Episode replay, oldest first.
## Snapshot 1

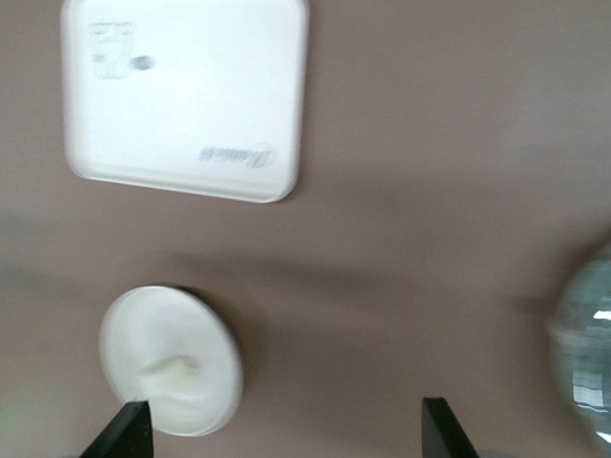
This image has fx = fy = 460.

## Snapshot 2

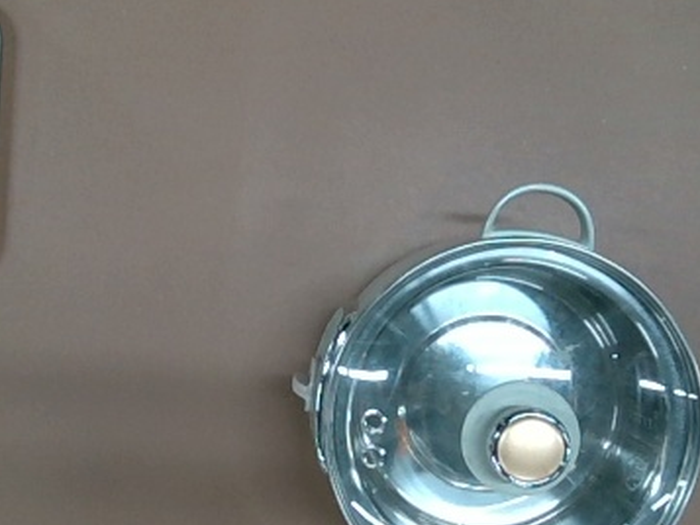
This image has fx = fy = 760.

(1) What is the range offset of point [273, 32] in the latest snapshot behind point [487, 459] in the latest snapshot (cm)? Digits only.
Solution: 19
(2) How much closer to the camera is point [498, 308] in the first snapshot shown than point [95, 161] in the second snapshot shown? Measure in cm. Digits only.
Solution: 18
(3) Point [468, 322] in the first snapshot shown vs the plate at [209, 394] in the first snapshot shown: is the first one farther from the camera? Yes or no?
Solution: no
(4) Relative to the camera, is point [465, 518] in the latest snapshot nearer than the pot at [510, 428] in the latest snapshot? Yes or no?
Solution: no
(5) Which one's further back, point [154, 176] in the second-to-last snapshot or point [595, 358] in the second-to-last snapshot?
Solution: point [154, 176] in the second-to-last snapshot
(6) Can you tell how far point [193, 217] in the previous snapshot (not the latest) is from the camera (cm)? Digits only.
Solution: 55
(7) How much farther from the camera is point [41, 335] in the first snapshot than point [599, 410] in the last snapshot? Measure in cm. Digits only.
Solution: 13
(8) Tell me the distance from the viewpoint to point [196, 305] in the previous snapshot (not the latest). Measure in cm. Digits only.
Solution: 55
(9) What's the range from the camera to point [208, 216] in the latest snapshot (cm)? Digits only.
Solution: 61
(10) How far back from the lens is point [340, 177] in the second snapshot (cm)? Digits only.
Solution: 61
